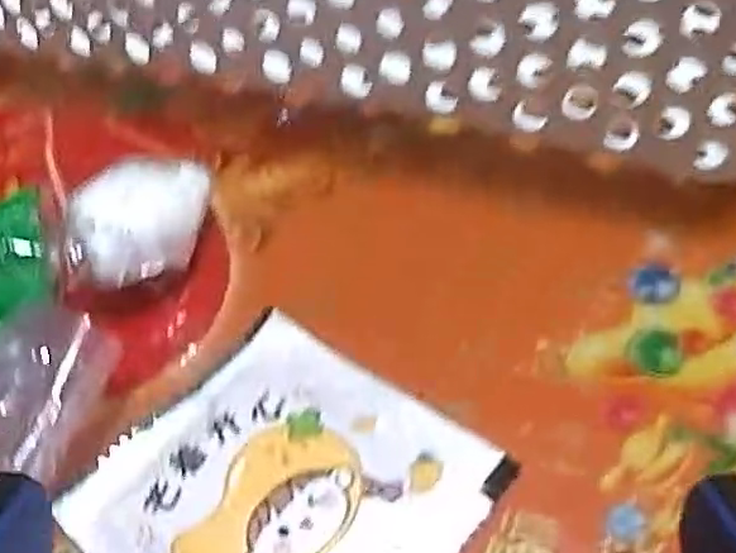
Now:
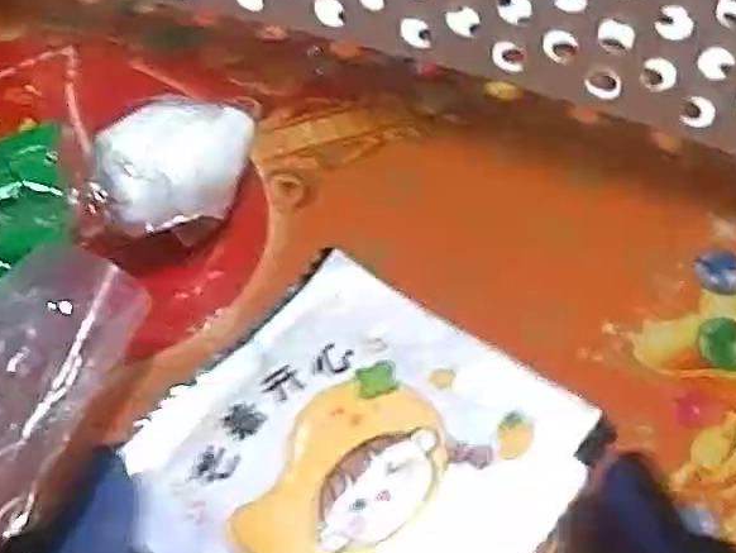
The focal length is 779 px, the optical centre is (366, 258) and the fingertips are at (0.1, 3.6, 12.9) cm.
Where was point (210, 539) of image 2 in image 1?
out of view
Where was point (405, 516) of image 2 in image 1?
[323, 541]
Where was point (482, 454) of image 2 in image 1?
[393, 489]
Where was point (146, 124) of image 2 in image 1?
[112, 185]
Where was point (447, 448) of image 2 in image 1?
[362, 484]
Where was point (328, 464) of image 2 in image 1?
[258, 497]
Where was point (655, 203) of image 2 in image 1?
[592, 222]
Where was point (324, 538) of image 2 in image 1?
out of view
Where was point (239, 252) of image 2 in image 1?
[203, 296]
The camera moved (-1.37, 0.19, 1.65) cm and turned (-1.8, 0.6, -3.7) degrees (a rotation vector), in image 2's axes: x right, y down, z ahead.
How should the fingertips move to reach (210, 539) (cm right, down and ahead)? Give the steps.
Same point in image 1: out of view, so can't triangulate
Estimated depth ≈ 11.9 cm
Right of the camera ≈ -2.5 cm
Down from the camera ≈ 4.6 cm
From the fingertips = (right, down, depth) - fingertips = (-2.5, 4.6, 11.9) - (0.1, 3.6, 12.9) = (-2.6, 1.0, -1.0) cm
Would the fingertips close on that exact spot? maybe
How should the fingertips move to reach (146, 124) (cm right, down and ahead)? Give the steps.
Same point in image 1: (112, 185)
Lens distortion: too large to triangulate
Estimated depth ≈ 15.5 cm
Right of the camera ≈ -4.6 cm
Down from the camera ≈ -2.8 cm
From the fingertips = (right, down, depth) - fingertips = (-4.6, -2.8, 15.5) - (0.1, 3.6, 12.9) = (-4.7, -6.4, 2.6) cm
Would the fingertips close on that exact spot? no
